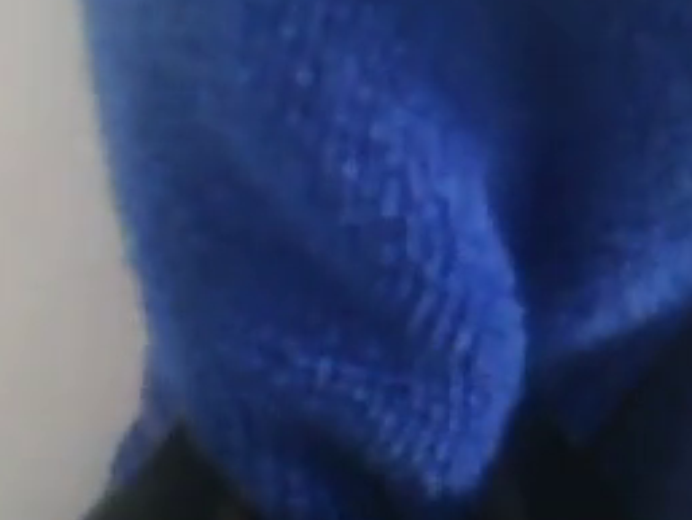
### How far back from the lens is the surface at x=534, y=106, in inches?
The camera is 4.0 in from the surface at x=534, y=106.

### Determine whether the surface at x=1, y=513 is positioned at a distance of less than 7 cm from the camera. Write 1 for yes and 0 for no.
0

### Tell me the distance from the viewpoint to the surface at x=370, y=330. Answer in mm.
The depth is 98 mm.

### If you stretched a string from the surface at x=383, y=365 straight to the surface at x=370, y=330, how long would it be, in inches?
roughly 0.1 in

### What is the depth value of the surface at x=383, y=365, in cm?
I'd say 9.9 cm.

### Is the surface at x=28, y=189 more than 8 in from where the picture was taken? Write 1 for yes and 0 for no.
0

